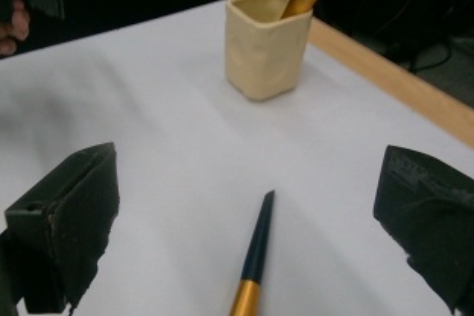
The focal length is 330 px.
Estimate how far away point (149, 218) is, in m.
0.317
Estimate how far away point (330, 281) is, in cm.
27.4
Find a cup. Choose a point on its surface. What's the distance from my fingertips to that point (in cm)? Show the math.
Where the fingertips would meet: at (239, 166), depth: about 11.2 cm
Cup: at (266, 38), depth: about 35.6 cm
Forward = object depth - fingertip depth = 35.6 - 11.2 = 24.4 cm
Right of the fingertips: about 4.8 cm
Down from the fingertips: about -12.3 cm
Distance = sqrt(forward^2 + right^2 + down^2) = sqrt(24.4^2 + 4.8^2 + (-12.3)^2) = 27.7 cm
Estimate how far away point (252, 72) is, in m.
0.391
